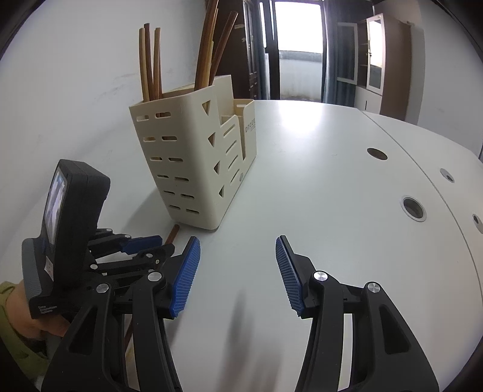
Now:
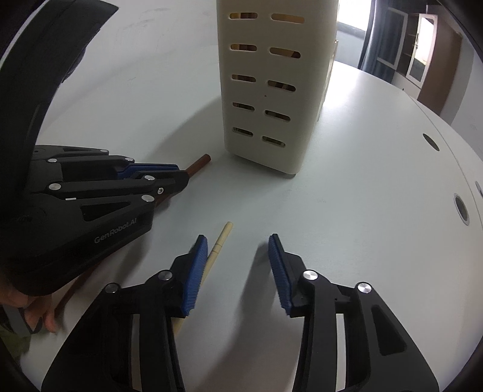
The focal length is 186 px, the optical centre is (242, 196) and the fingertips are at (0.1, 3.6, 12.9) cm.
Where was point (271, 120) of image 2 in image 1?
[185, 199]
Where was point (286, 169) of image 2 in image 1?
[208, 226]
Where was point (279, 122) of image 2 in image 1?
[189, 199]
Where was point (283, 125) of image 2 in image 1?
[192, 200]
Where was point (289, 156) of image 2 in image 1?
[204, 218]
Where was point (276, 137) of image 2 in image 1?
[192, 208]
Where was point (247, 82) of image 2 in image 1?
[164, 178]
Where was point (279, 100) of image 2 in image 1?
[184, 187]
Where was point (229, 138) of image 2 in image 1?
[169, 210]
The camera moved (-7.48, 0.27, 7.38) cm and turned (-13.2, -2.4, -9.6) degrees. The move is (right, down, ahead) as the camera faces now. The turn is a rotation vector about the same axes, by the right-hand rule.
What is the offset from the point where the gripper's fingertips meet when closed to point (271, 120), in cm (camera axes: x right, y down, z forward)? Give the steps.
Match in image 1: (185, 199)
Lens distortion: small
Without the rotation = (185, 199) rotated by (13.2, 2.4, 9.6) degrees = (196, 147)
Disparity in x = 196 - 271 = -75 px
Pixels from centre = 196 - 242 = -46 px
Depth = (focal length * move right - pixels from centre * move ahead) / disparity = (186 * (-7.48) - (-46) * 7.38) / (-75) = (-1391.28 - (-339.48)) / (-75) = -1051.8 / (-75) = 14.0 cm
Right of the camera: about 2.4 cm
Down from the camera: about -6.2 cm
Offset = (right, down, depth) - fingertips = (2.4, -6.2, 14.0) - (0.1, 3.6, 12.9) = (2.3, -9.8, 1.1) cm
Is that point where the fingertips would close? no
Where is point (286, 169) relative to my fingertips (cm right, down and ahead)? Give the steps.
Match in image 1: (208, 226)
Lens distortion: small
Without the rotation = (208, 226) rotated by (13.2, 2.4, 9.6) degrees = (215, 178)
Disparity in x = 215 - 286 = -71 px
Pixels from centre = 215 - 242 = -27 px
Depth = (focal length * move right - pixels from centre * move ahead) / disparity = (186 * (-7.48) - (-27) * 7.38) / (-71) = (-1391.28 - (-199.26)) / (-71) = -1192.02 / (-71) = 16.8 cm
Right of the camera = (x - centre x) * depth / focal length = (286 - 242) * 16.8 / 186 = 4.0 cm
Down from the camera = (y - centre y) * depth / focal length = (169 - 196) * 16.8 / 186 = -2.4 cm
Offset = (right, down, depth) - fingertips = (4.0, -2.4, 16.8) - (0.1, 3.6, 12.9) = (3.9, -6.0, 3.9) cm
Is that point where the fingertips would close? no
